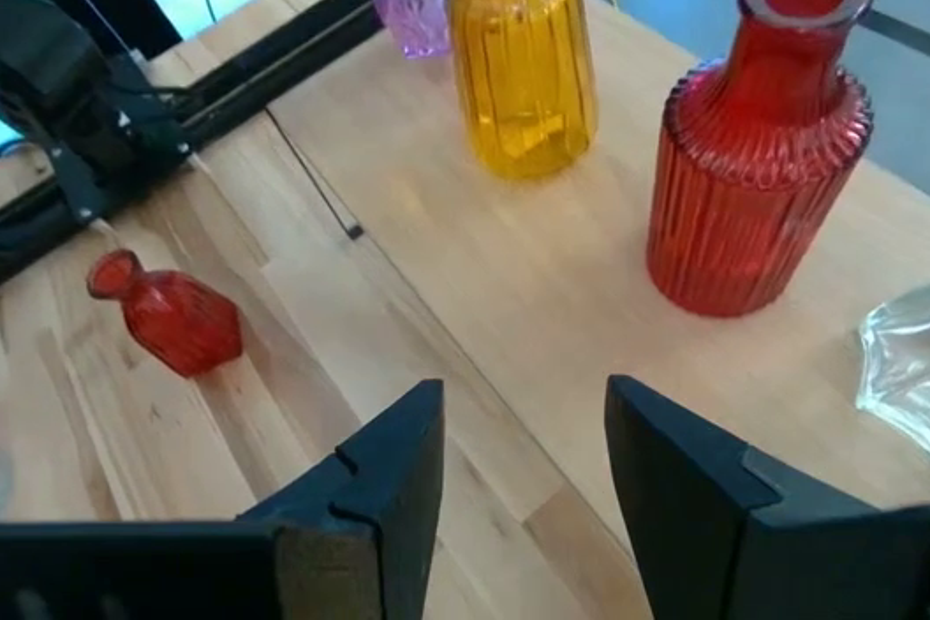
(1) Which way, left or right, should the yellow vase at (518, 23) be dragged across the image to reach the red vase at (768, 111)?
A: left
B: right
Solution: B
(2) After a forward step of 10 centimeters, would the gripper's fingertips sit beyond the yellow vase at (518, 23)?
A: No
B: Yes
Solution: A
